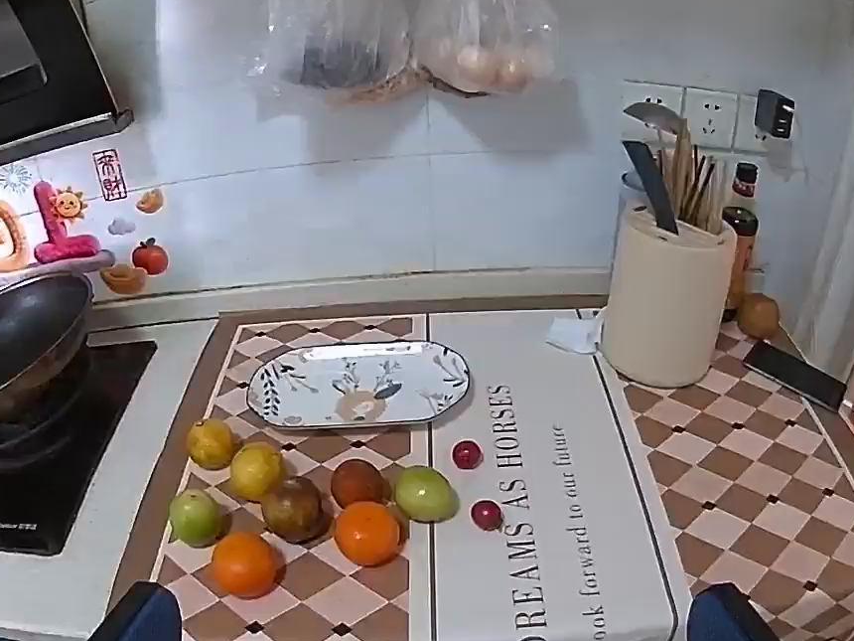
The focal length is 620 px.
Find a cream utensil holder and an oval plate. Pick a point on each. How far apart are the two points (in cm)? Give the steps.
Cream utensil holder: at (671, 281), depth ≈ 66.6 cm
Oval plate: at (356, 385), depth ≈ 78.0 cm
Difference in the image plane ≈ 39.3 cm
Depth difference = 78.0 - 66.6 = 11.4 cm
Distance = sqrt(difference in the image plane^2 + depth difference^2) = sqrt(39.3^2 + 11.4^2) = 40.9 cm
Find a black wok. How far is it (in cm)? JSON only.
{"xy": [9, 344], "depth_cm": 76.9}
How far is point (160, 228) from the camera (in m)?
0.835
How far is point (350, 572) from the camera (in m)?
0.578
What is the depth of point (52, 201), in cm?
78.2
